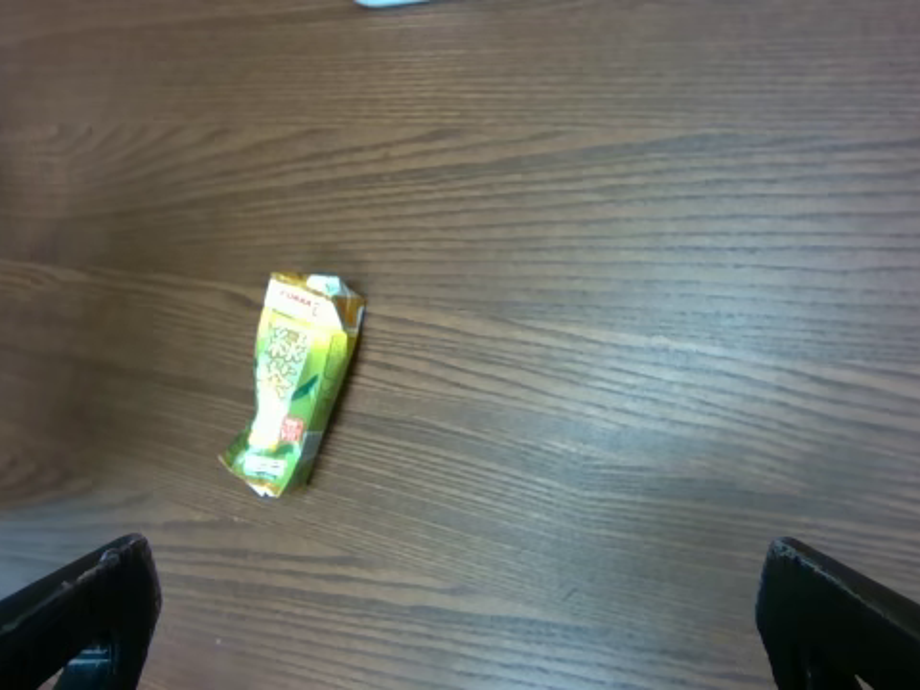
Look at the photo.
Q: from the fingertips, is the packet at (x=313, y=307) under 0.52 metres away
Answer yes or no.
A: Yes
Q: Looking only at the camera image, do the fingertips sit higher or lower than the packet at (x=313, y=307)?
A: Lower
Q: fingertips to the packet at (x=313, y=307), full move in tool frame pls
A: 0.089 metres to the left, then 0.070 metres down, then 0.287 metres forward
